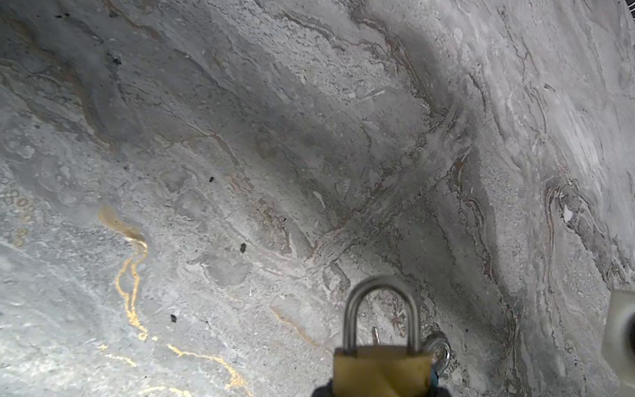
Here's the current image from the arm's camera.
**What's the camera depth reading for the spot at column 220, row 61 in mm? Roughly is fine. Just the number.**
240

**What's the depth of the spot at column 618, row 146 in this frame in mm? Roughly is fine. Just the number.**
439

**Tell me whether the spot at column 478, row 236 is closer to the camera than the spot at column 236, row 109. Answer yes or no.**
no

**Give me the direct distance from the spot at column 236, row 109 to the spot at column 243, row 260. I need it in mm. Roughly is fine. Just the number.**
92

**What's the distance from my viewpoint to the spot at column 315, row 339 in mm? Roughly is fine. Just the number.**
271

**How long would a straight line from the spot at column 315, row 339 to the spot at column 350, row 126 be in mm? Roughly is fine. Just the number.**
153

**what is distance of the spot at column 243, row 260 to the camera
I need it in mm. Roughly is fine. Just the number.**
250

